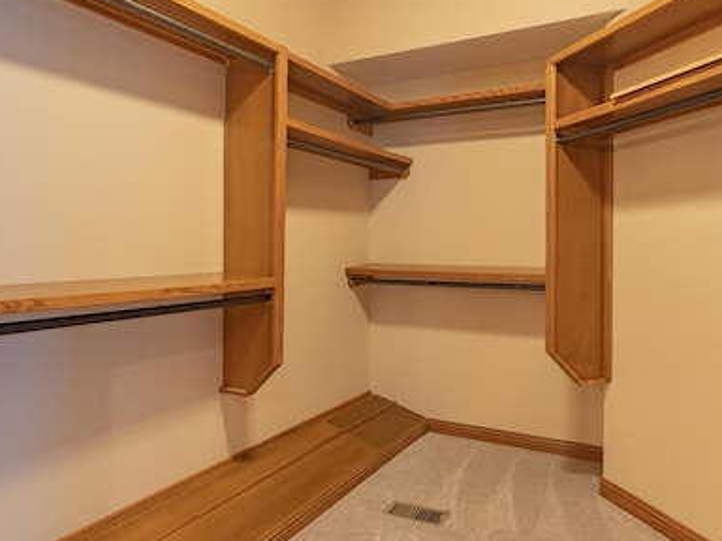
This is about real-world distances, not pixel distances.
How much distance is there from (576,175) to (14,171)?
6.65 feet

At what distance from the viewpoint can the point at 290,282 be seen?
98.8 inches

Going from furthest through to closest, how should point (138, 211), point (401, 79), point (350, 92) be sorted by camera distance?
point (401, 79) > point (350, 92) > point (138, 211)

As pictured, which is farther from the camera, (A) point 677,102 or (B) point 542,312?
(B) point 542,312

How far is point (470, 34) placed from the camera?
2365 mm

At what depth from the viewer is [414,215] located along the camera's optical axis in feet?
9.65

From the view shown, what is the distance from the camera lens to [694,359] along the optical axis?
5.70ft

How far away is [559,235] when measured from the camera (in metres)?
2.04

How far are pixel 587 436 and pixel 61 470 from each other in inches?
91.0

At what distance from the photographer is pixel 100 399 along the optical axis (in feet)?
5.58

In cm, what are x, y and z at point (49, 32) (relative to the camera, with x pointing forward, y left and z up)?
(151, 94, 72)

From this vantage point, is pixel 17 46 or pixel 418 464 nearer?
pixel 17 46

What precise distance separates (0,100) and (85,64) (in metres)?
0.30

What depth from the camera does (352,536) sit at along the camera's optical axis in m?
1.88

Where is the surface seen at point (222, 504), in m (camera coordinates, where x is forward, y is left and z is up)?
(1.91, 0.51, -0.88)

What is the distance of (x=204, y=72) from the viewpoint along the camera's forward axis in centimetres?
197

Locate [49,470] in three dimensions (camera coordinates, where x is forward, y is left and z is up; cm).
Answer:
(157, 95, -61)

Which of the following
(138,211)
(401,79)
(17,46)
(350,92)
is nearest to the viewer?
(17,46)

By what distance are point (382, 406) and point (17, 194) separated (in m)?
2.16

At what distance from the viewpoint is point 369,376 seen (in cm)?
314

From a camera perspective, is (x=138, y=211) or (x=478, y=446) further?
(x=478, y=446)

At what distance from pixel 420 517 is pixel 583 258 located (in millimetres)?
1274

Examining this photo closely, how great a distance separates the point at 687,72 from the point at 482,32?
1107 millimetres
